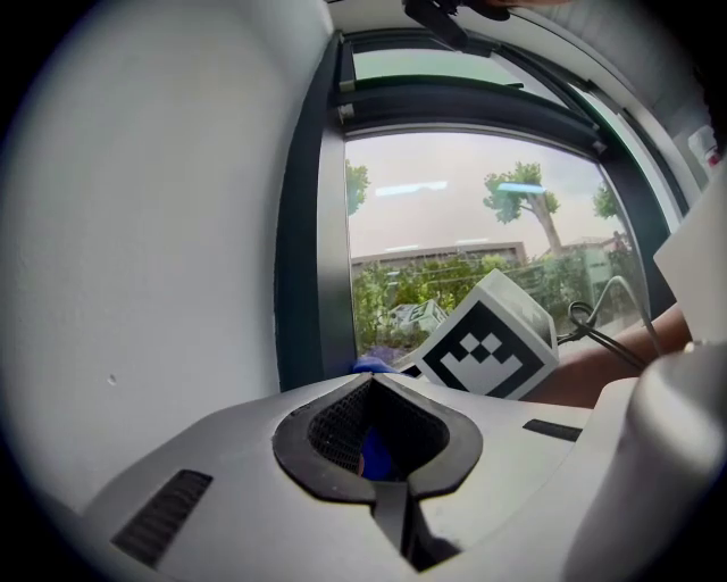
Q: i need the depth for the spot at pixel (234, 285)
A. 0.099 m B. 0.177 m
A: A
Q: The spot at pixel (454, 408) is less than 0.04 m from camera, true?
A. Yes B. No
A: B
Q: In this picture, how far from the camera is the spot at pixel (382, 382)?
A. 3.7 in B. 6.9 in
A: A
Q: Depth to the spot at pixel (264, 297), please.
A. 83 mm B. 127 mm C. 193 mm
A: B
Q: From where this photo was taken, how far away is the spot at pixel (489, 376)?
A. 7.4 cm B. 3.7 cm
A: A
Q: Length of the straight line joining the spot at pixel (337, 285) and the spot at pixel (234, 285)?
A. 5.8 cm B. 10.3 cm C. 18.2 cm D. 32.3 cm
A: B
